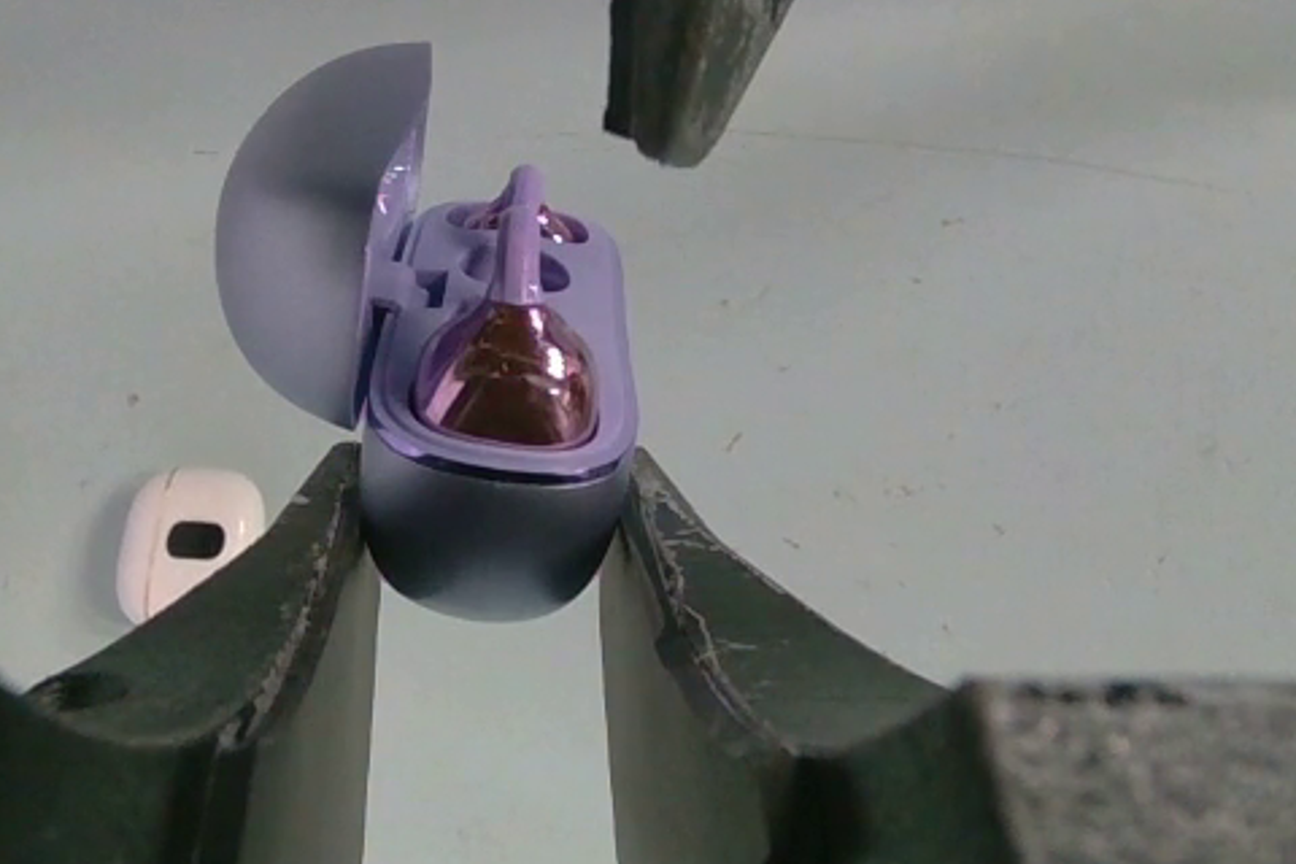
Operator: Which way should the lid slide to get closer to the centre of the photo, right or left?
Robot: right
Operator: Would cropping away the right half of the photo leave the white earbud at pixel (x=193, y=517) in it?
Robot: yes
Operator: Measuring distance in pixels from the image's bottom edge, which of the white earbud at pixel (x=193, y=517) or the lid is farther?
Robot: the lid
